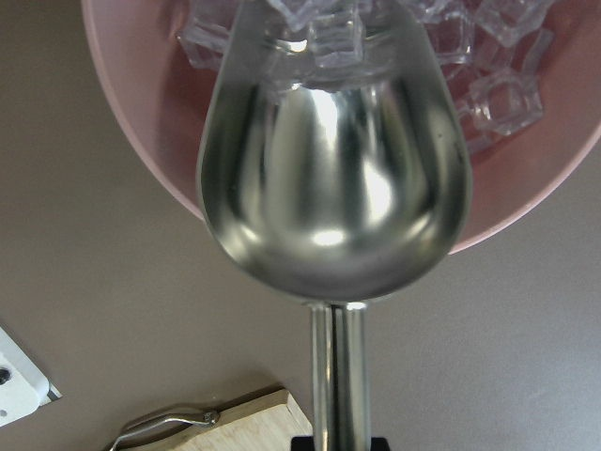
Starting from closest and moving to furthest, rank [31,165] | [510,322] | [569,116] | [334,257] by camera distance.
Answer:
[334,257] < [569,116] < [31,165] < [510,322]

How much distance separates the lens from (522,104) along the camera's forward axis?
18.5 centimetres

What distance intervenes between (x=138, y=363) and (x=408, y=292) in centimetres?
21.1

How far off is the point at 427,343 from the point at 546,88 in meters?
0.200

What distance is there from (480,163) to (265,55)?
0.105m

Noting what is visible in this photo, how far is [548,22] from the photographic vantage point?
17.8 cm

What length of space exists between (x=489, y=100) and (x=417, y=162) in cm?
7.3

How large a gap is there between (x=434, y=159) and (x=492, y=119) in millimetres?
65

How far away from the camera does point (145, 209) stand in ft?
0.934

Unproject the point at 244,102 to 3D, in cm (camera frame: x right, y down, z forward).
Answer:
(-2.0, -4.2, 15.1)

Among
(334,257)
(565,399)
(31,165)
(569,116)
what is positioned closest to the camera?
(334,257)

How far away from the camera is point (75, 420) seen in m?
0.359

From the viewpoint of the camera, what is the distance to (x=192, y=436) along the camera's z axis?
1.119 ft

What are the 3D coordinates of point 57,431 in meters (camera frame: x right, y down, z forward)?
(-0.206, 0.175, 0.364)

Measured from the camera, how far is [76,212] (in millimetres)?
287

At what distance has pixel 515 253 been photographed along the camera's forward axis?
0.289 metres

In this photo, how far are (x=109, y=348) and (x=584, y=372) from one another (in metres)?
0.360

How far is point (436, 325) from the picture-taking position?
313 mm

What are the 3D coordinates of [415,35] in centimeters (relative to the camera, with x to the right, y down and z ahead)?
(4.3, -7.2, 16.6)

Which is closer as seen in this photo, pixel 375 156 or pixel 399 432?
pixel 375 156

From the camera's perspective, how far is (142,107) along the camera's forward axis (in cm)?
17.6

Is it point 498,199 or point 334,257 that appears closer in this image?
point 334,257
